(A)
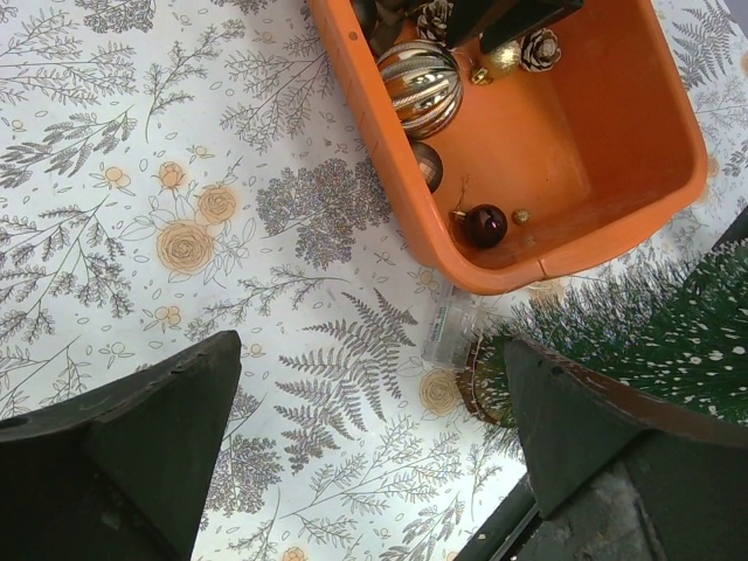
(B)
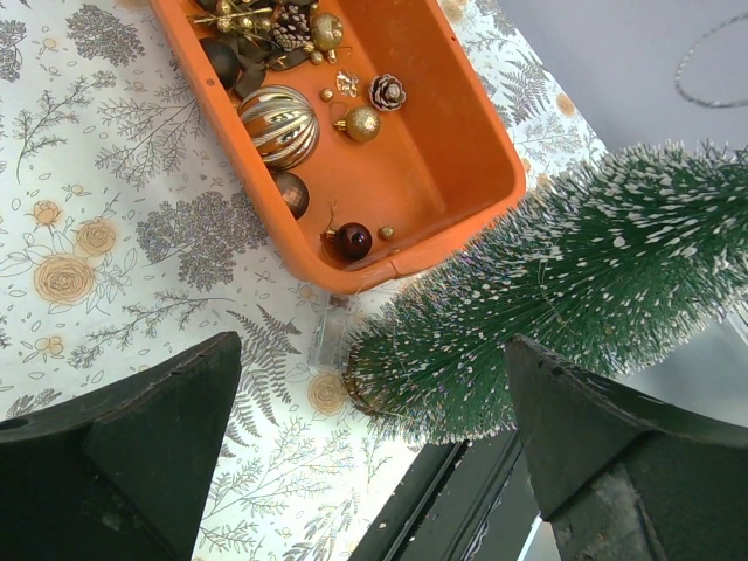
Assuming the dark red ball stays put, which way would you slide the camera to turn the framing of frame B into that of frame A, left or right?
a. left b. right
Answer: a. left
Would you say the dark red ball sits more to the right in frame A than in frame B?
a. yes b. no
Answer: a. yes
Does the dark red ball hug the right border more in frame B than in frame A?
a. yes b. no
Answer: b. no
